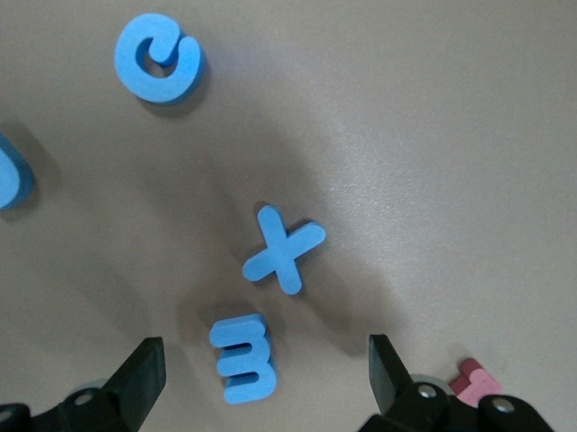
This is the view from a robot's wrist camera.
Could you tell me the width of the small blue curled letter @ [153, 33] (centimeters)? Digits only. 3.3
